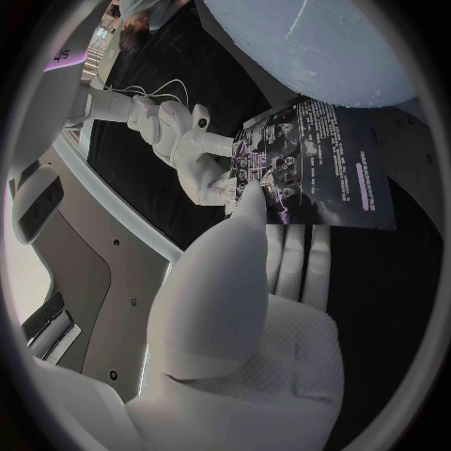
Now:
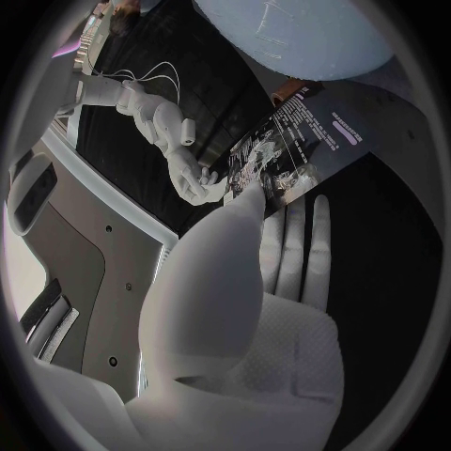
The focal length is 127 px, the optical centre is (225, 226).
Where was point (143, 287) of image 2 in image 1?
[148, 304]
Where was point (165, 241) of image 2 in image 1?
[172, 257]
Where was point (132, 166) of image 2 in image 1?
[141, 182]
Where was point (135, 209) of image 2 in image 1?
[143, 225]
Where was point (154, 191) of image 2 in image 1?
[163, 208]
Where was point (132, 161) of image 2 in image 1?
[141, 177]
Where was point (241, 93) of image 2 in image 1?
[249, 112]
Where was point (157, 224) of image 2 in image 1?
[165, 241]
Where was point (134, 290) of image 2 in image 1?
[139, 306]
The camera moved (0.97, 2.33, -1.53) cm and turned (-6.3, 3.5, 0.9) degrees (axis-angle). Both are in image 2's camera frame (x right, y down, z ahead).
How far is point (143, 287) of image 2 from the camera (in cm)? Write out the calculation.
Same point in image 1: (148, 304)
Lens distortion: too large to triangulate
Depth by eye ≈ 111.6 cm
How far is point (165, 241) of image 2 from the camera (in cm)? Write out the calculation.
Same point in image 1: (172, 257)
Lens distortion: too large to triangulate
Depth by eye ≈ 156.9 cm
